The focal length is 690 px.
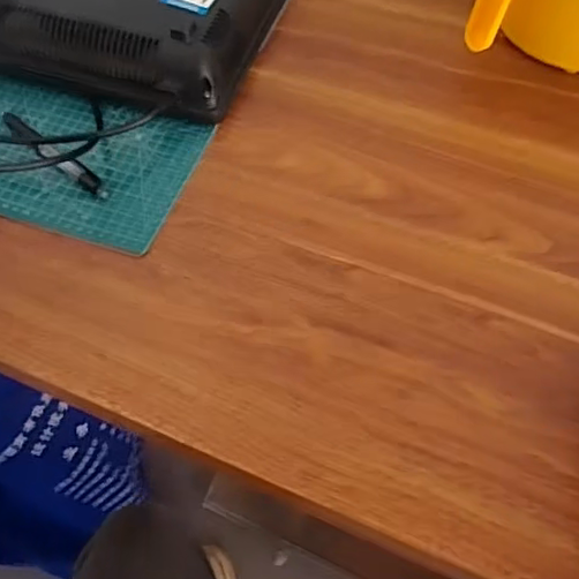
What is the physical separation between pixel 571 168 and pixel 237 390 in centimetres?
32.6

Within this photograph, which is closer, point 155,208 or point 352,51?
point 155,208

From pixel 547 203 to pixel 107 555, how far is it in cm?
48.1

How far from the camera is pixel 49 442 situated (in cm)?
91.2

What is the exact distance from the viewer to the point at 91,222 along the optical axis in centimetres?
54.4

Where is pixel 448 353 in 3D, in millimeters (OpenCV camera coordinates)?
(108, 44, 481)

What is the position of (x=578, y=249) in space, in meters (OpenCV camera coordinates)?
(0.215, -0.030, 0.531)

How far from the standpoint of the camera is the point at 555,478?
43.9 centimetres

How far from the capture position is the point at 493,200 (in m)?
0.55

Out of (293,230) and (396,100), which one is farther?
(396,100)

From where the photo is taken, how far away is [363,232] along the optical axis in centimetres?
53.9

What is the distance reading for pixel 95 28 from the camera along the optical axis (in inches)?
22.83

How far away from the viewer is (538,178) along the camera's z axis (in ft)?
1.84

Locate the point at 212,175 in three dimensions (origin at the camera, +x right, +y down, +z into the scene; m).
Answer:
(-0.065, -0.095, 0.566)

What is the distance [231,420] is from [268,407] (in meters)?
0.03

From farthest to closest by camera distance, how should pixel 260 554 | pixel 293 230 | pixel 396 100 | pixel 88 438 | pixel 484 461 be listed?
1. pixel 260 554
2. pixel 88 438
3. pixel 396 100
4. pixel 293 230
5. pixel 484 461

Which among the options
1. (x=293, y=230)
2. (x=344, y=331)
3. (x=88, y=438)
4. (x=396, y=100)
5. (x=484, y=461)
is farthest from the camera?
(x=88, y=438)

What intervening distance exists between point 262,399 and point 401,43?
0.38m

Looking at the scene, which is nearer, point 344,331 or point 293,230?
point 344,331

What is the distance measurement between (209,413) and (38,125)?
320 mm

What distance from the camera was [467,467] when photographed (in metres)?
0.44

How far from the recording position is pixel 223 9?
0.60 metres

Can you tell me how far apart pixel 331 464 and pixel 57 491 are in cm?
64.5
